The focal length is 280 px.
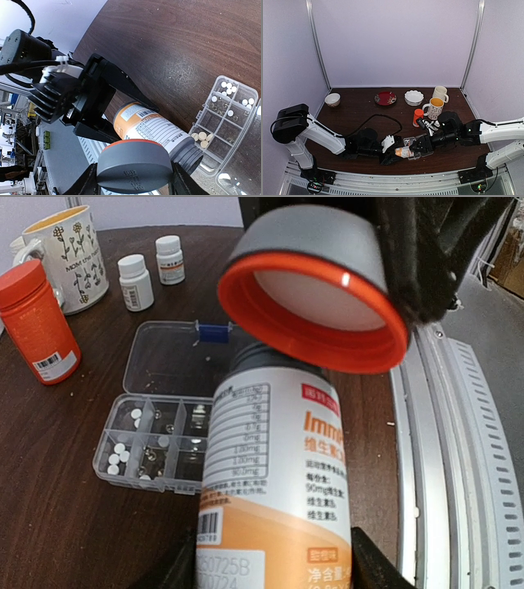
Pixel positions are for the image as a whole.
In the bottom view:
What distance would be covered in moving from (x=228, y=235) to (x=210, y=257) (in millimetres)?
110

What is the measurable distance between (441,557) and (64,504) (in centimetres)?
25.7

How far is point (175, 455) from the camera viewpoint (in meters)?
0.173

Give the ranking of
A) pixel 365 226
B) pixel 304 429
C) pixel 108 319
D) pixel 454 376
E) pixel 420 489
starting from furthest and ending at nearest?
pixel 108 319 > pixel 454 376 > pixel 420 489 > pixel 304 429 > pixel 365 226

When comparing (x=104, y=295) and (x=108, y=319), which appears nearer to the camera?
(x=108, y=319)

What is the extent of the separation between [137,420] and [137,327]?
124 mm

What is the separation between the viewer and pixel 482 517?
15.4 cm

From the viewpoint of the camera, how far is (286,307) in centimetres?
7.9

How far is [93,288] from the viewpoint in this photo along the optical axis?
0.268m

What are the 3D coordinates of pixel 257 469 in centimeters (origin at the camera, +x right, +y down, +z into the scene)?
(-0.3, 1.9, 7.4)

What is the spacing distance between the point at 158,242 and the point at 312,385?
0.298 m

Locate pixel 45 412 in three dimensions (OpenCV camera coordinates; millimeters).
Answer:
(-197, 9, 187)

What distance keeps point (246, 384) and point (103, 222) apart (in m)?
0.784

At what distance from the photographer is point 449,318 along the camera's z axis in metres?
0.319

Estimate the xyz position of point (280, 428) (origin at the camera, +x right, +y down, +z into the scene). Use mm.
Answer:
(3, 8, 80)

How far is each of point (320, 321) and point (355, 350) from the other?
0.014 meters

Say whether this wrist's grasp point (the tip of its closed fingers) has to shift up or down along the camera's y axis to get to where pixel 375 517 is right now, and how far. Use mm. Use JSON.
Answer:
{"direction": "down", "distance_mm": 22}

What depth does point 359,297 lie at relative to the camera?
46 mm

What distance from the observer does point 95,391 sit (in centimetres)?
20.4

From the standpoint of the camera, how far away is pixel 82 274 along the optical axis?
0.243m

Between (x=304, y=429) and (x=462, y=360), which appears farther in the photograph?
(x=462, y=360)

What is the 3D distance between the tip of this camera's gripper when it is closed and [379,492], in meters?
0.107

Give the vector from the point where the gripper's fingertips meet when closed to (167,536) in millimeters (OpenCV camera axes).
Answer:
(-62, 28, 50)

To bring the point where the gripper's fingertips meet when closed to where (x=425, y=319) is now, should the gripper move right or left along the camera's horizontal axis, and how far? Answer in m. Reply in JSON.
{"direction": "right", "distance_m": 0.031}

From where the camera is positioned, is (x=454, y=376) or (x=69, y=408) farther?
(x=454, y=376)

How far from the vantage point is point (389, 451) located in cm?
19.0

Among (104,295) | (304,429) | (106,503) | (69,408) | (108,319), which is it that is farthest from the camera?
(104,295)
